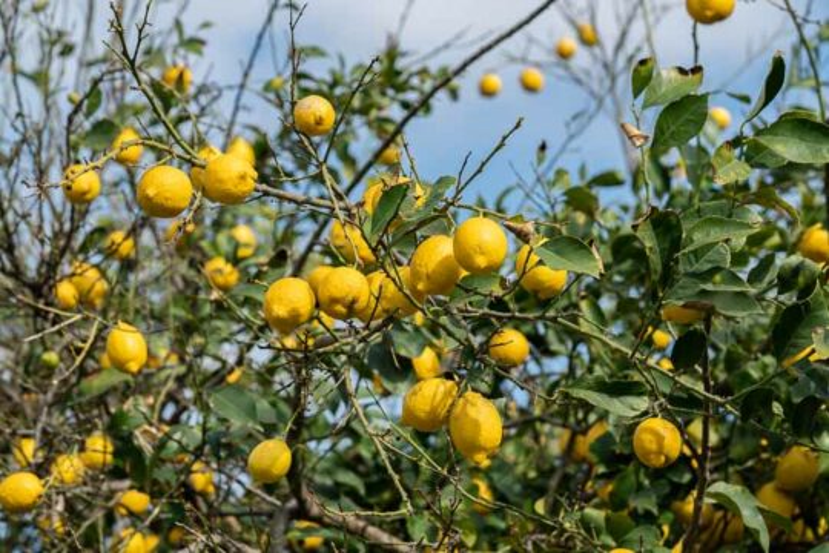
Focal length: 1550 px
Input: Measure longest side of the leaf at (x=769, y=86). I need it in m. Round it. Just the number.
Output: 0.1
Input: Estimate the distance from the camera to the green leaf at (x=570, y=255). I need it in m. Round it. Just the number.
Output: 1.7
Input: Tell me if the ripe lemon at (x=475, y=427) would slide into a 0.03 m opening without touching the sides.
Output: nope
